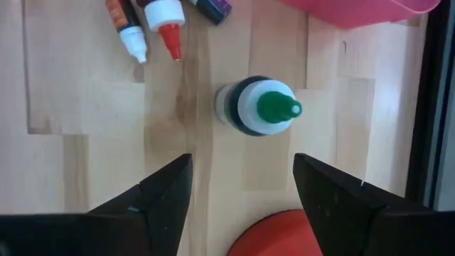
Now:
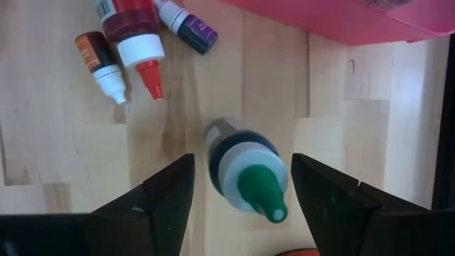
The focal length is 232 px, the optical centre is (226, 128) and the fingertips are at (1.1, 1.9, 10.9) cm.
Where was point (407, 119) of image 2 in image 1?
[389, 97]
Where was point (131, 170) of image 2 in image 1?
[146, 127]
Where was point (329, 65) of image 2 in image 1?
[325, 45]
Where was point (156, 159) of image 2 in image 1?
[168, 119]
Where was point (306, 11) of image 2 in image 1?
out of view
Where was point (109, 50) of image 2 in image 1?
[135, 13]
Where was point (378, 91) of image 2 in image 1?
[366, 70]
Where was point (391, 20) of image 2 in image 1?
out of view
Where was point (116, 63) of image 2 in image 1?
[140, 26]
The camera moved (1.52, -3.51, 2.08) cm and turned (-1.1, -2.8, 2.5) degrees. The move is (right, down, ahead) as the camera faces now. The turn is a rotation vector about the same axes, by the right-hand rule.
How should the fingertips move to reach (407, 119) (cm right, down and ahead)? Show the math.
In image 1: (389, 97)
Lens distortion: small
Without the rotation = (389, 97) rotated by (1.1, 2.8, -2.5) degrees = (405, 84)
Disparity in y = 84 - 119 = -35 px
Pixels from centre = 84 - 128 = -44 px
Depth = (focal length × move down - pixels from centre × move ahead) / disparity = (232 × (-3.51) - (-44) × 2.08) / (-35) = (-814.32 - (-91.52)) / (-35) = -722.8 / (-35) = 20.7 cm
Right of the camera ≈ 16.4 cm
Down from the camera ≈ -0.8 cm
From the fingertips = (right, down, depth) - fingertips = (16.4, -0.8, 20.7) - (1.1, 1.9, 10.9) = (15.3, -2.7, 9.8) cm
If I closed now, would that point be between the fingertips? no
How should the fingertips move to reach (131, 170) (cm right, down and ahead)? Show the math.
In image 1: (146, 127)
Lens distortion: small
Without the rotation = (146, 127) rotated by (1.1, 2.8, -2.5) degrees = (158, 126)
Disparity in y = 126 - 170 = -44 px
Pixels from centre = 126 - 128 = -2 px
Depth = (focal length × move down - pixels from centre × move ahead) / disparity = (232 × (-3.51) - (-2) × 2.08) / (-44) = (-814.32 - (-4.16)) / (-44) = -810.16 / (-44) = 18.4 cm
Right of the camera = (x - centre x) × depth / focal length = (131 - 226) × 18.4 / 232 = -7.5 cm
Down from the camera = (y - centre y) × depth / focal length = (170 - 128) × 18.4 / 232 = 3.3 cm
From the fingertips = (right, down, depth) - fingertips = (-7.5, 3.3, 18.4) - (1.1, 1.9, 10.9) = (-8.6, 1.4, 7.5) cm
If I closed now, would that point be between the fingertips? no
